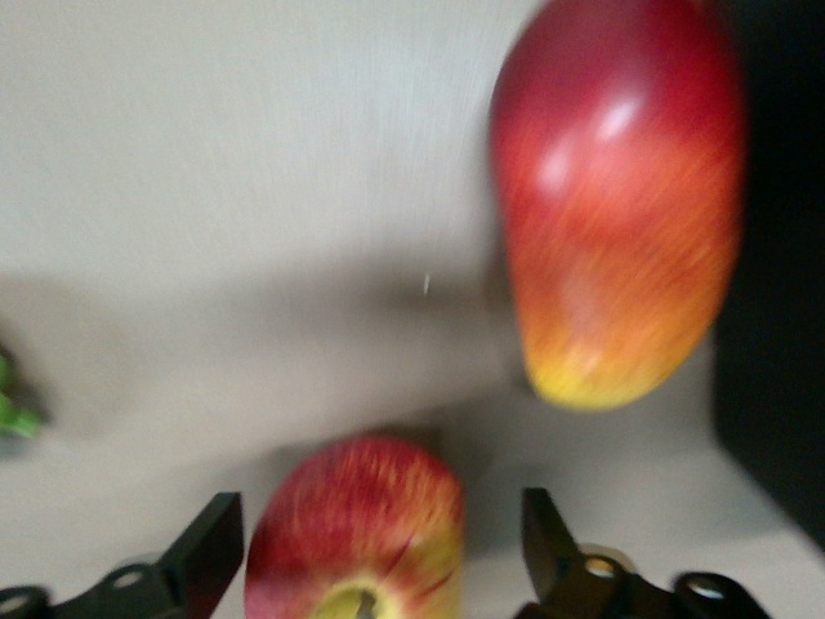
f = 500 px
> offset fingertips→the elongated fruit, gripper frame, all three axes
Measure in inches.
2.3 inches right, 3.7 inches up, 1.6 inches back
> Where along the depth axis is the apple, counting from the camera? Measure in inches.
~5.4 inches
> I need to line up with the apple. How far sideways? Measure in inches.
0.3 inches left
